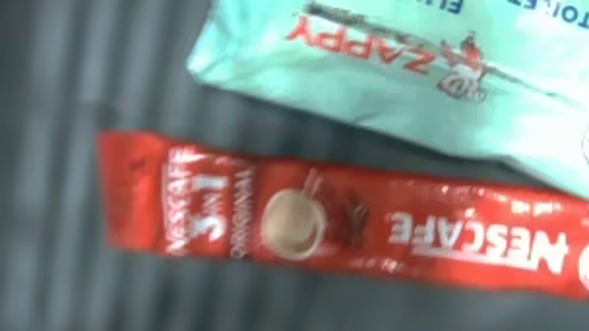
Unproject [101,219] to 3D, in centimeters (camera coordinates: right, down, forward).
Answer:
(-5.4, 1.6, 19.3)

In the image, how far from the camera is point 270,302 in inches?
7.38

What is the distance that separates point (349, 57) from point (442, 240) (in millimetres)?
55

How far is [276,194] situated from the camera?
0.173 metres

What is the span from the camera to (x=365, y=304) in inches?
7.13

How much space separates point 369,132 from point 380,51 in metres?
0.031

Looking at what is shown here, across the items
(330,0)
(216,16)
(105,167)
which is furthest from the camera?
(105,167)

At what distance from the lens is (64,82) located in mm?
187

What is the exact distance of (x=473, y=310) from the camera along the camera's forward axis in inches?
6.85

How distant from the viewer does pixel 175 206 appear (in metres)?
0.182

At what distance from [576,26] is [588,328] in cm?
8.8

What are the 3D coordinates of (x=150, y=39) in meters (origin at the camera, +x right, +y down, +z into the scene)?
(-0.037, -0.034, 0.181)

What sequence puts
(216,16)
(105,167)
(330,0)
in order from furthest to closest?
1. (105,167)
2. (216,16)
3. (330,0)

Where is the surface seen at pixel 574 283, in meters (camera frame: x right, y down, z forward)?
(0.076, 0.032, 0.160)

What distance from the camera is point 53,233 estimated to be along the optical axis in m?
0.196

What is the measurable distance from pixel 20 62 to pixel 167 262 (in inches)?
2.61

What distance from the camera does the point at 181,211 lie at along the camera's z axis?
0.182 meters

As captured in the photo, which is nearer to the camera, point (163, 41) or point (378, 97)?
point (378, 97)

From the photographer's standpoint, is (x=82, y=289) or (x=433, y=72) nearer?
(x=433, y=72)

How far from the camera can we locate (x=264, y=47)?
15.2 centimetres

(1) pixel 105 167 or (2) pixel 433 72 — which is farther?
(1) pixel 105 167

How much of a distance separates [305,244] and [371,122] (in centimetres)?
3.9
